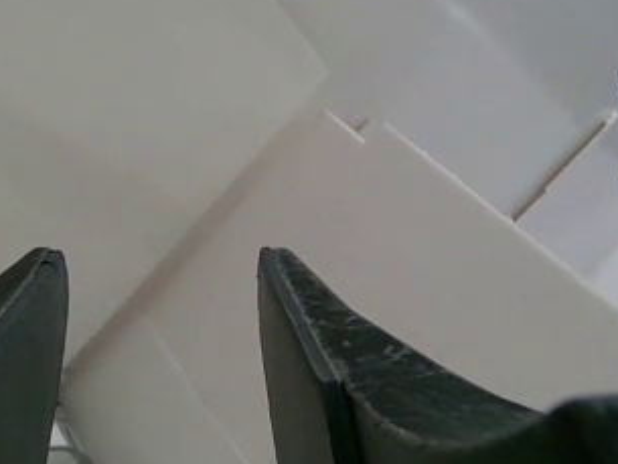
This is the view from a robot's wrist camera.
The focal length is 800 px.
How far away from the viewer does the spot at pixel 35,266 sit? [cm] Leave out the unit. 12.6
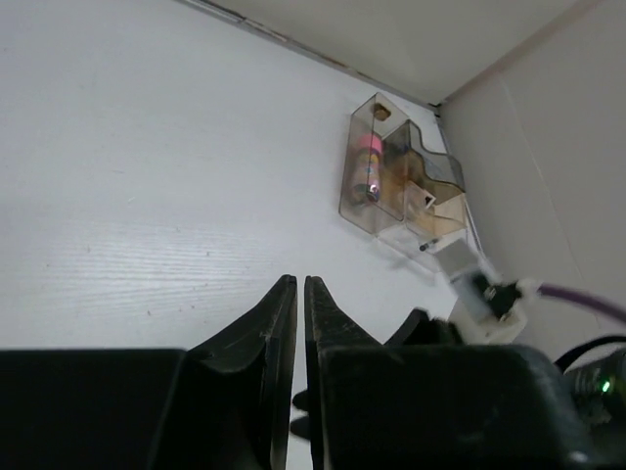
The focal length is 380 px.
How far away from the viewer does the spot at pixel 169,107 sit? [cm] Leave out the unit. 45.5
